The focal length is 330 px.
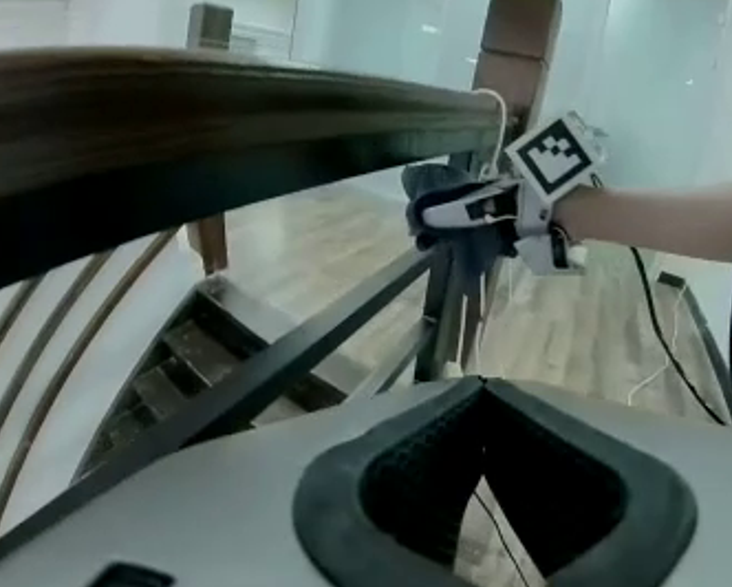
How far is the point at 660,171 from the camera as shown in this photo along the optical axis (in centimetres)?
162.2

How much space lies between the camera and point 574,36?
1.58 m

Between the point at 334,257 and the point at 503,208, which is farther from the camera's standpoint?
the point at 334,257

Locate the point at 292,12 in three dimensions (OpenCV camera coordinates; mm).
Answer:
(-859, -2439, 2465)

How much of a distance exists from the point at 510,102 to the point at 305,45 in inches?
119.14

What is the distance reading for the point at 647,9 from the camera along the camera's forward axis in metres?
1.18

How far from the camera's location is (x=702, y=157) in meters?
1.39

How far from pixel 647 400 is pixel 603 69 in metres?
2.19

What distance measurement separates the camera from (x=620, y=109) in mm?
1618

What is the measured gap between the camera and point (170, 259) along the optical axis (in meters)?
1.67

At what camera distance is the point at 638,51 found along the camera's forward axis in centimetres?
136.1

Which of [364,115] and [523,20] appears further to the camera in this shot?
[523,20]

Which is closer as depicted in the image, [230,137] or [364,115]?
[230,137]

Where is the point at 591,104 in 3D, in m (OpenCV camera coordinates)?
(1.551, -1.328, 1.729)

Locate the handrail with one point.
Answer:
[106, 133]

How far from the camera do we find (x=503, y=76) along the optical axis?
0.54 metres

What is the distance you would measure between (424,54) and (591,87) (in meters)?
1.44

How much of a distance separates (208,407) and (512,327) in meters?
1.56
